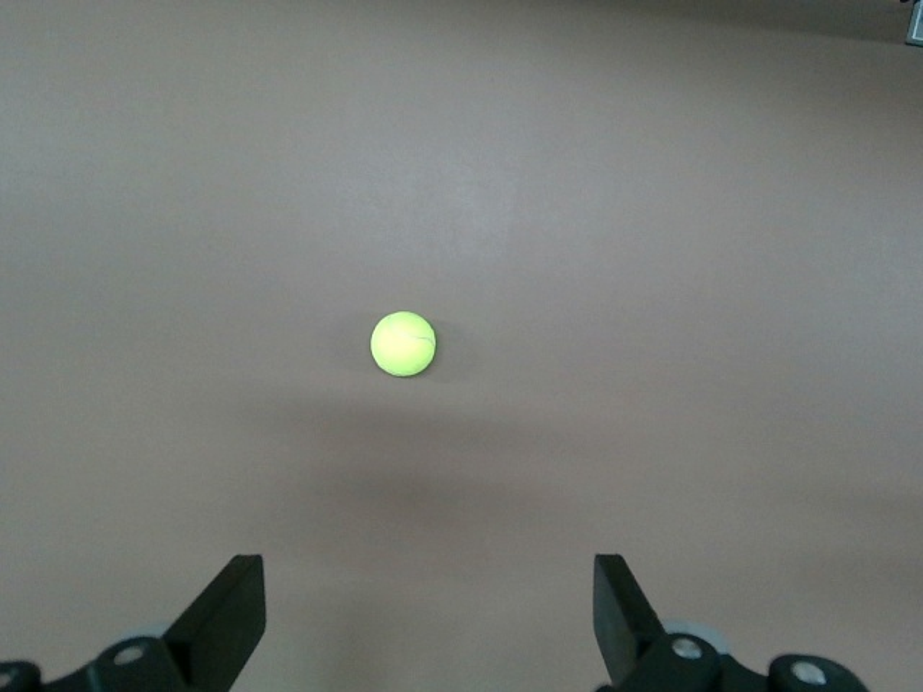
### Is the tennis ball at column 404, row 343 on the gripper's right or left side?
left

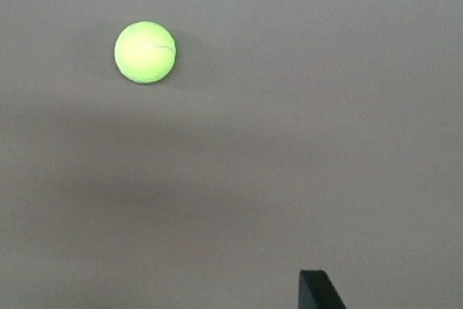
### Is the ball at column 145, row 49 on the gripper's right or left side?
left

